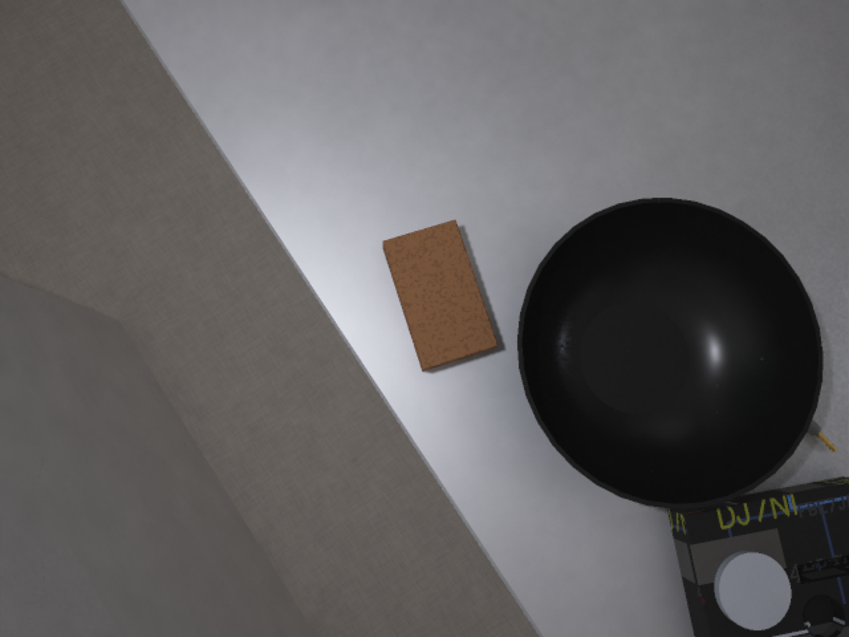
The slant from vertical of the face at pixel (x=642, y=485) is 25°.
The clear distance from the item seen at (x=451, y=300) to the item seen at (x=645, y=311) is 0.8 inches.
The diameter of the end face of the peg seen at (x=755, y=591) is 1.9 inches.
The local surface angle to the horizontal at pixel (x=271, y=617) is 90°.
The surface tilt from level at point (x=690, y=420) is 36°.
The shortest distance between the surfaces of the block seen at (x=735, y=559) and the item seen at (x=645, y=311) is 1.0 inches.
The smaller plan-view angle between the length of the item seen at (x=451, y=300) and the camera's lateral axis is 72°.
